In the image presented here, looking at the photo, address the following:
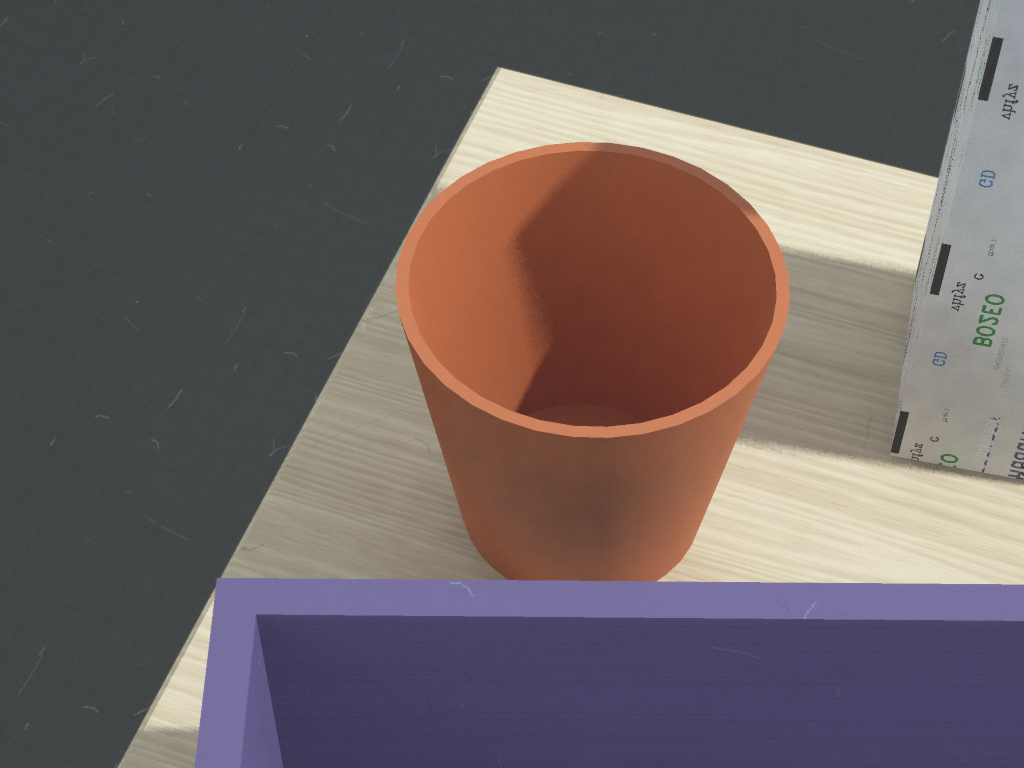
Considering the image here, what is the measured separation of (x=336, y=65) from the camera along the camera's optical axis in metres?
1.544

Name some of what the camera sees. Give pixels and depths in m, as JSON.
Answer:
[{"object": "cup", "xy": [589, 340], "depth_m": 0.533}]

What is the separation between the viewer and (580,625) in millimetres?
425

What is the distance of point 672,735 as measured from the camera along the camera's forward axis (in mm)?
462

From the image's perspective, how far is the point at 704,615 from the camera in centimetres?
42.3

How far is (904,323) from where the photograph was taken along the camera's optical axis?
0.572 meters

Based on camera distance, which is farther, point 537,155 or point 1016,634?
point 537,155

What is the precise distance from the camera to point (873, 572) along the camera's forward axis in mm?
519

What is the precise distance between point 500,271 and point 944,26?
1.144 metres

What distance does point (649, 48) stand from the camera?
61.28 inches

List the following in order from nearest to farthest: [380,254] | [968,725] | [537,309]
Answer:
[968,725]
[537,309]
[380,254]

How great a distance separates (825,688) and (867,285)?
169 millimetres

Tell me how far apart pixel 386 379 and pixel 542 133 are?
0.347 feet

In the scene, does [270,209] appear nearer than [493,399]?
No

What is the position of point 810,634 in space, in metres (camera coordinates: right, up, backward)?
(0.063, -0.053, -0.427)

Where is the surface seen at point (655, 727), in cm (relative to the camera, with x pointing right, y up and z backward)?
(3.2, -7.8, -45.9)

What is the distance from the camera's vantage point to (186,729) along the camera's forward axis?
1.610 feet

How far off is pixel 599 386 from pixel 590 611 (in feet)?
0.422
